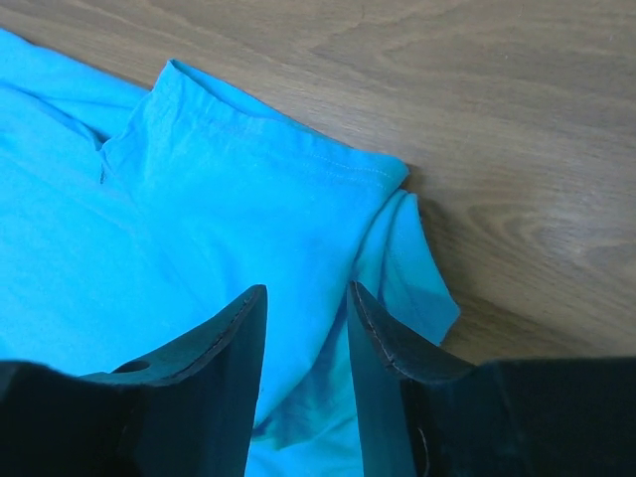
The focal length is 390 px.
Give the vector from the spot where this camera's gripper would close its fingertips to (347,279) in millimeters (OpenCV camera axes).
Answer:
(18, -2, 32)

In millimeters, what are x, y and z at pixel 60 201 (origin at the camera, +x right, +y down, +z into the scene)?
(-202, -31, 303)

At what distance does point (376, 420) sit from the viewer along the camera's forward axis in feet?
0.256

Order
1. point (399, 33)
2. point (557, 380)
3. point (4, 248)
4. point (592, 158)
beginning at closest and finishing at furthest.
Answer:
1. point (557, 380)
2. point (592, 158)
3. point (399, 33)
4. point (4, 248)

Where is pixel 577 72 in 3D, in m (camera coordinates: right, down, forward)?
(0.108, -0.071, 0.162)

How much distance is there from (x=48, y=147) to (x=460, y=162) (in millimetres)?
288

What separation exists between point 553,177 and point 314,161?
0.349ft

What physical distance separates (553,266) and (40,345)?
14.96 inches

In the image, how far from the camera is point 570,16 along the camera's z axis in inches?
6.36

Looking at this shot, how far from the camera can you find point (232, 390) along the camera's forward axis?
0.299ft

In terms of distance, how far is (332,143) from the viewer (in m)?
0.194

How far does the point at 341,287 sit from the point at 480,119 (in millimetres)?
100

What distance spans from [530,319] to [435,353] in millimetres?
119

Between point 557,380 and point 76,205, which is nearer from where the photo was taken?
point 557,380

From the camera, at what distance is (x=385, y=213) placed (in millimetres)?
171

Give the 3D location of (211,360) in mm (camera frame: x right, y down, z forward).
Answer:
(-22, 24, 78)

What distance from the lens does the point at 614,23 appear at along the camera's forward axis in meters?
0.156

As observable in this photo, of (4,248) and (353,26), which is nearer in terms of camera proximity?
(353,26)

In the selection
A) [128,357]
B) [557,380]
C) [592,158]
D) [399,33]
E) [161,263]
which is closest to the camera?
[557,380]

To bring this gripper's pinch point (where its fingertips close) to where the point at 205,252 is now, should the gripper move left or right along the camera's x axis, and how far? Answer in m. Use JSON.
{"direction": "left", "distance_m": 0.060}

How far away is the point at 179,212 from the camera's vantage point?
0.230m

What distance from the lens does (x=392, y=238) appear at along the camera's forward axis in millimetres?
172

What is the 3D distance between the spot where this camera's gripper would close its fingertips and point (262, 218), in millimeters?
65

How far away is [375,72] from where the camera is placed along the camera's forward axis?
19.7 centimetres

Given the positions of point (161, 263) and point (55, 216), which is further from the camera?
point (55, 216)

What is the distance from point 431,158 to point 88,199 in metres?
0.236

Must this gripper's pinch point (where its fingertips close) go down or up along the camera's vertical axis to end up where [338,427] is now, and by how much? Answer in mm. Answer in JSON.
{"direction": "down", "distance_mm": 79}
